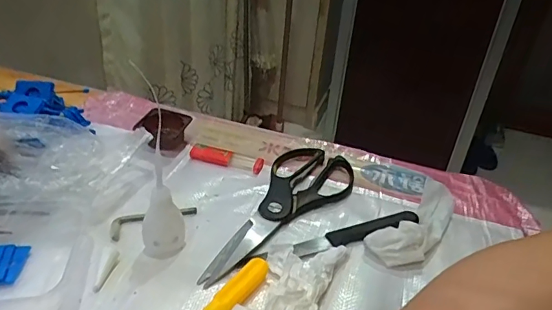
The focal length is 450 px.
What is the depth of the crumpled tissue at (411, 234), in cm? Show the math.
Edges: (380, 260), (451, 193)
Actual span across the line of sight ≈ 9.4 cm
Span in the image = √((451 − 380)² + (260 − 193)²) = 98 px
Depth = focal length × actual span / span in the image = 450 × 9.4 / 98 = 43.2 cm
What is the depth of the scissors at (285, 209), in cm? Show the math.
Edges: (197, 281), (354, 177)
Actual span across the line of sight ≈ 18.4 cm
Span in the image = √((354 − 197)² + (281 − 177)²) = 188 px
Depth = focal length × actual span / span in the image = 450 × 18.4 / 188 = 44.0 cm
